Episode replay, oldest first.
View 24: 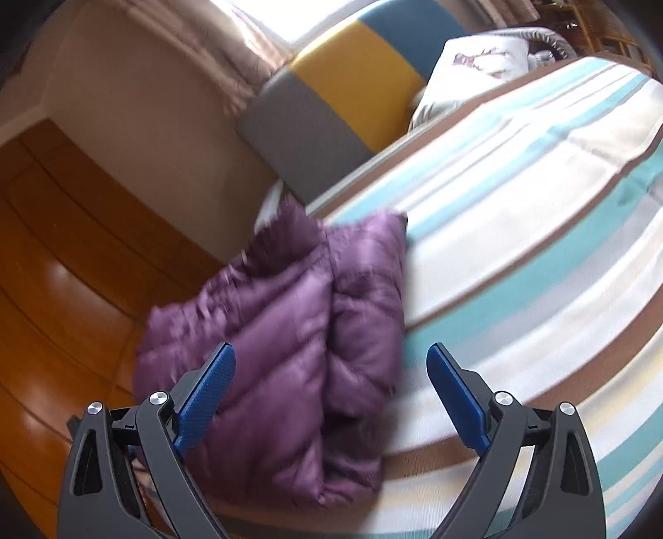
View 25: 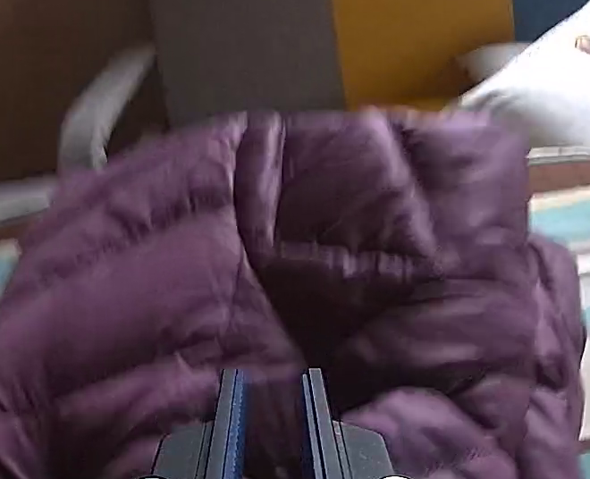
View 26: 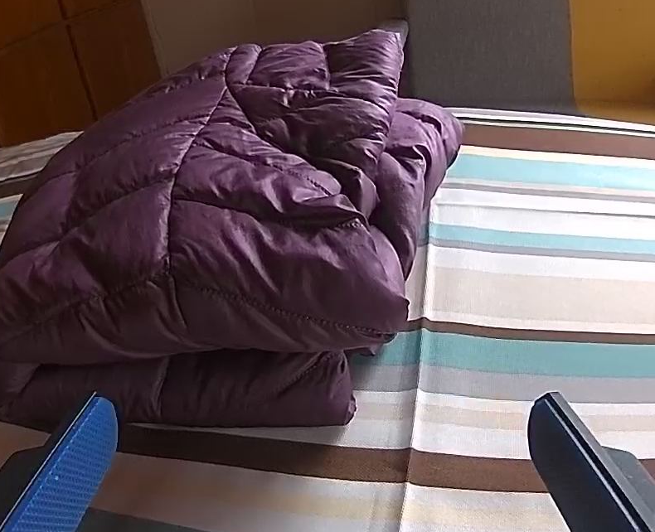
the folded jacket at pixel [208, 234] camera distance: 8 in
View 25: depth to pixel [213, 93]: 43 in
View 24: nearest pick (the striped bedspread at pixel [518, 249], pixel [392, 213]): The striped bedspread at pixel [518, 249]
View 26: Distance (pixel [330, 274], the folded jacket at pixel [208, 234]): 2 in
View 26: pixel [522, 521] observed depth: 7 in
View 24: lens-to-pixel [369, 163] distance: 15 in
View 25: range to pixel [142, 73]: 37 in
